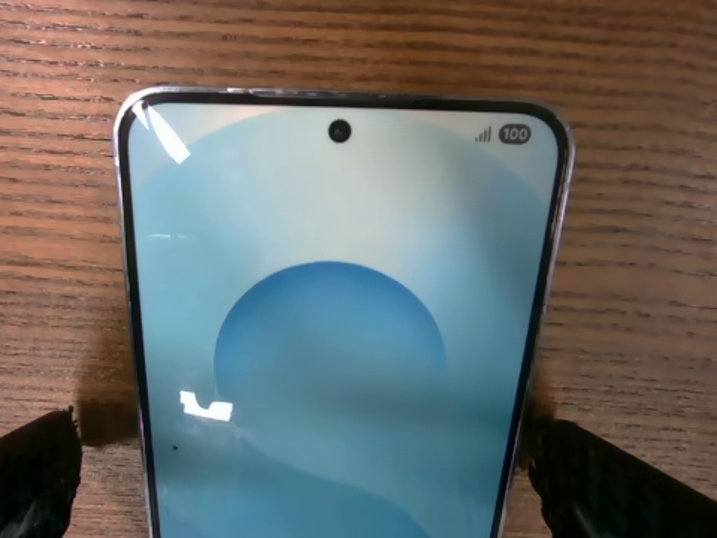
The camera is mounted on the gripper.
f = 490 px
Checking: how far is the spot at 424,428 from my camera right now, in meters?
0.094 m.
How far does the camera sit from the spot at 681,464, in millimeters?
105 mm.
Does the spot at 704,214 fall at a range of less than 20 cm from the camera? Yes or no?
Yes.
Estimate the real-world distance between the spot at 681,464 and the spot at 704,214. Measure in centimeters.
5.2 cm.
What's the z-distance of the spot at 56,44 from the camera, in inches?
3.0 in.
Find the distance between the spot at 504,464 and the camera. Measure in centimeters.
9.9 cm.
